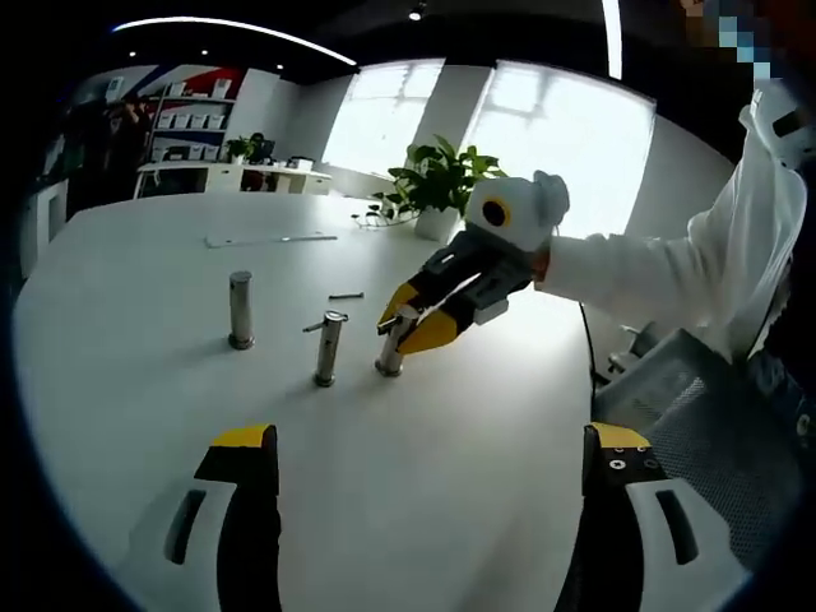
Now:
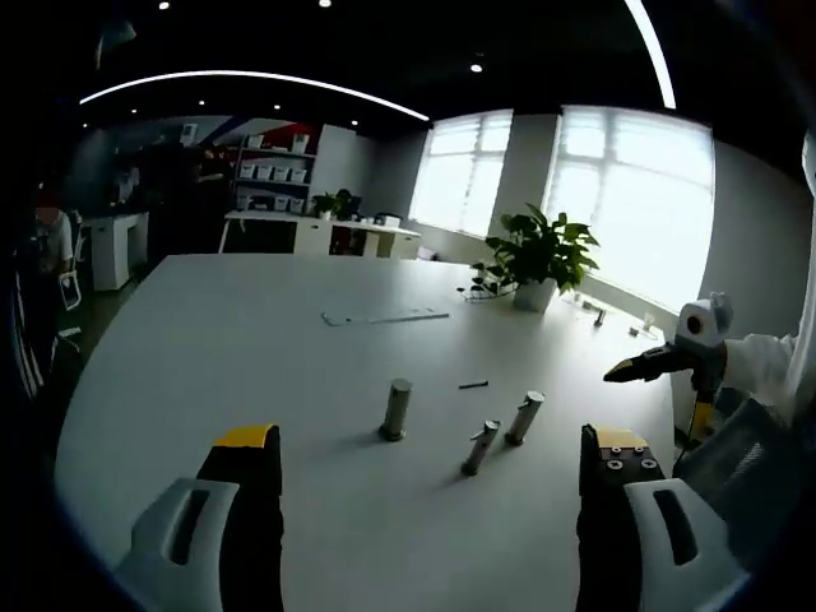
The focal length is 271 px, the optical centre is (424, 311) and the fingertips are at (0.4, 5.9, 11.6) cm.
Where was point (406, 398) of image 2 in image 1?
[245, 291]
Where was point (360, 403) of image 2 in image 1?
[218, 314]
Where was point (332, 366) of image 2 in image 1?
[200, 282]
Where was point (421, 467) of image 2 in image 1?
[270, 377]
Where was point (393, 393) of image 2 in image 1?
[231, 286]
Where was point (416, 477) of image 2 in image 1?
[259, 387]
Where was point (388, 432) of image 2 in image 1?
[235, 339]
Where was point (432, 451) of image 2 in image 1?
[282, 360]
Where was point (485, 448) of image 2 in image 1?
[330, 347]
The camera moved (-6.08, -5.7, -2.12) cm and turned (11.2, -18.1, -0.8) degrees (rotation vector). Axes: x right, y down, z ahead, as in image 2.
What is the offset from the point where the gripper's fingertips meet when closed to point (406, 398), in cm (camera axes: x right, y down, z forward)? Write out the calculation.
In image 1: (245, 291)
Lens distortion: too large to triangulate
Depth: about 23.5 cm
Right of the camera: about -1.7 cm
Down from the camera: about 7.8 cm
Offset = (right, down, depth) - fingertips = (-1.7, 7.8, 23.5) - (0.4, 5.9, 11.6) = (-2.1, 1.9, 11.9) cm
If I closed now, would that point be between the fingertips? no
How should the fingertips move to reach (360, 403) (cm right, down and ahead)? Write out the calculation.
In image 1: (218, 314)
Lens distortion: too large to triangulate
Depth: about 29.0 cm
Right of the camera: about -7.4 cm
Down from the camera: about 10.5 cm
Offset = (right, down, depth) - fingertips = (-7.4, 10.5, 29.0) - (0.4, 5.9, 11.6) = (-7.8, 4.6, 17.4) cm
If I closed now, would that point be between the fingertips? no
